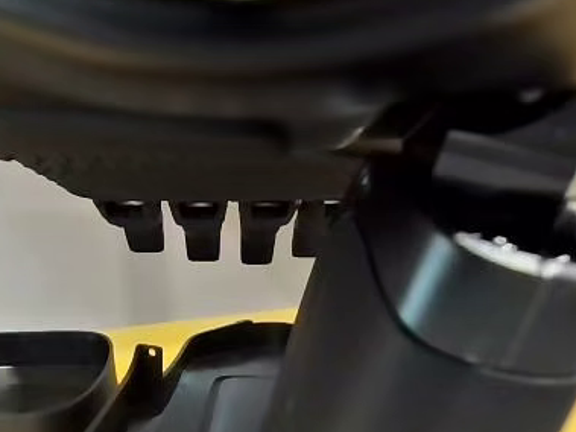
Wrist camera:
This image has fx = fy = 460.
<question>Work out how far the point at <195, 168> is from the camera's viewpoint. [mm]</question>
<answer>74 millimetres.</answer>
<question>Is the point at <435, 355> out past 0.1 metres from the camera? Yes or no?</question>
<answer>No.</answer>
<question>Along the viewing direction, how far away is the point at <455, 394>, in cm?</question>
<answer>6.1 centimetres.</answer>
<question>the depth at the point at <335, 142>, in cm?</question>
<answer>6.6 centimetres.</answer>
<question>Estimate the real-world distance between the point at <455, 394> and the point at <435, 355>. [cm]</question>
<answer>0.6 centimetres.</answer>
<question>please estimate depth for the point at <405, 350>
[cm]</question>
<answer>6.3 centimetres.</answer>
